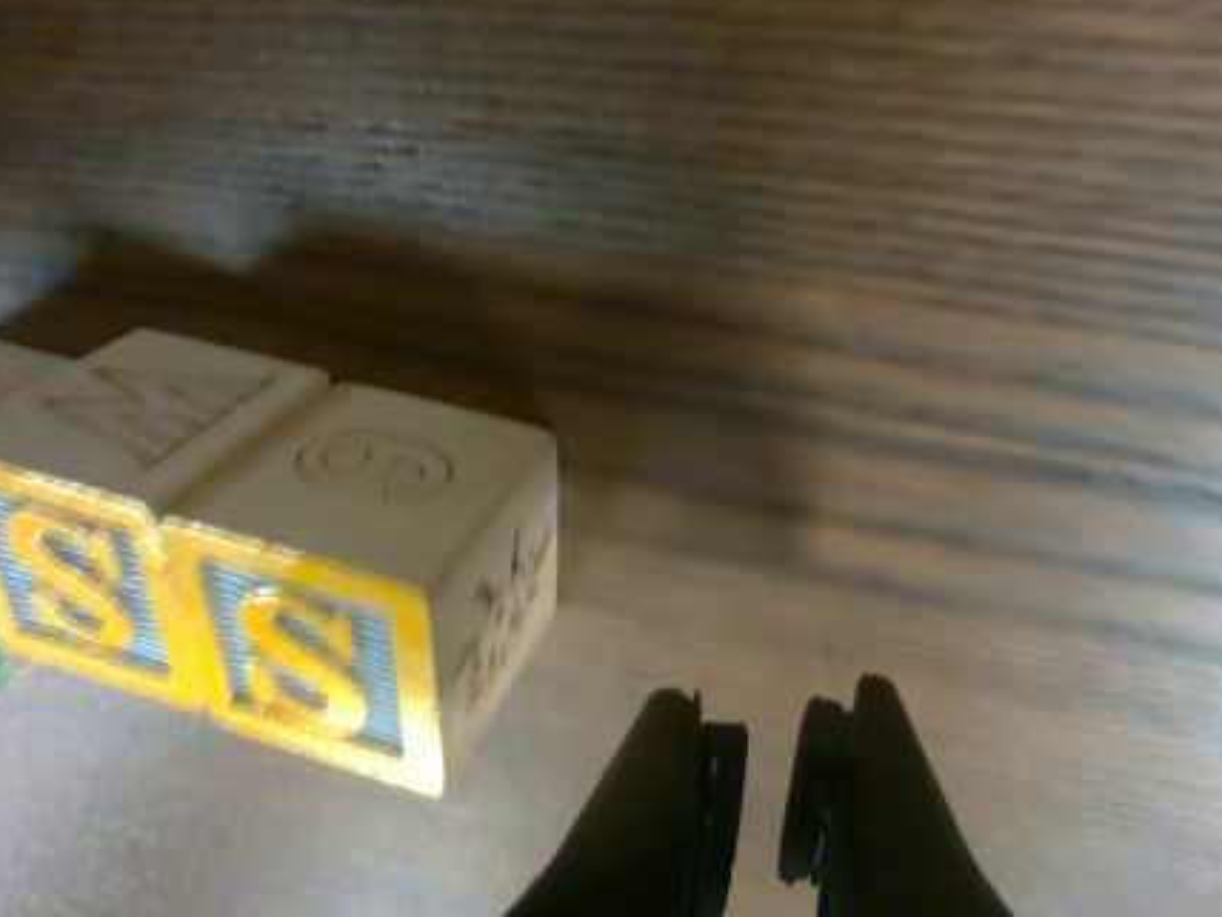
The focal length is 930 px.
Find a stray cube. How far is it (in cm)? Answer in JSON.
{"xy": [364, 541], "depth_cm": 9.3}
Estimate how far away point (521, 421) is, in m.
0.113
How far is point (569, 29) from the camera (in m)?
0.089
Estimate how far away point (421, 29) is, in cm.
9.3
